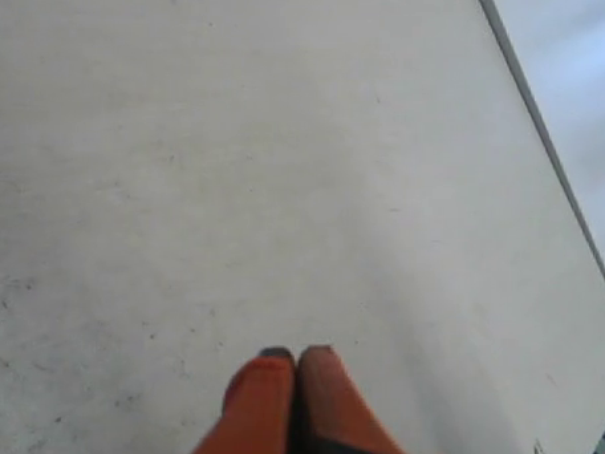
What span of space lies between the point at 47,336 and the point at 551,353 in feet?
1.38

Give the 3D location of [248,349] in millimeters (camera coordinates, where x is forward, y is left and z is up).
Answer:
(328, 27, -62)

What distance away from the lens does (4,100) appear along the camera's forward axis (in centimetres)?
27.7

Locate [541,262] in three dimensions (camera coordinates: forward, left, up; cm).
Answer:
(58.8, -21.3, -3.1)

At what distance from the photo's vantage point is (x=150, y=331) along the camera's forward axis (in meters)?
0.29

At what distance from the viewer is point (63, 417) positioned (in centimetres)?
25.2

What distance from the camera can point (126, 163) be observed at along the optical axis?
0.31 meters

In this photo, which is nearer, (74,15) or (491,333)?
(74,15)

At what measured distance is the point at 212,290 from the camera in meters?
0.32

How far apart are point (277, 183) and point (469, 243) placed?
0.646 feet

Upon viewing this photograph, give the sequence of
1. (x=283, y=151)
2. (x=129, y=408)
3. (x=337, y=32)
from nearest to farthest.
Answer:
(x=129, y=408), (x=283, y=151), (x=337, y=32)

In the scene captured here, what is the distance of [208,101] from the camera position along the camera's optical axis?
365 millimetres

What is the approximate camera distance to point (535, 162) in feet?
2.17

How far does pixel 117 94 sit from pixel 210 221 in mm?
77

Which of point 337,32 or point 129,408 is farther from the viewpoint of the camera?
point 337,32

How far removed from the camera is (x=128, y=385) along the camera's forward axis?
0.902 ft

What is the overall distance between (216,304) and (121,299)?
5.3cm

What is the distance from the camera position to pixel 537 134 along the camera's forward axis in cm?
67.7

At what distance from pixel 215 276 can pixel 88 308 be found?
0.236ft

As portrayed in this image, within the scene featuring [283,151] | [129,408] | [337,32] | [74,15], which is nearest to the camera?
[129,408]

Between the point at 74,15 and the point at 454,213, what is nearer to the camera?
the point at 74,15

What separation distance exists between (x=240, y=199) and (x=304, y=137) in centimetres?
8.0

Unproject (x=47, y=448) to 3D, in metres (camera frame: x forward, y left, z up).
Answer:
(0.244, 0.095, -0.082)
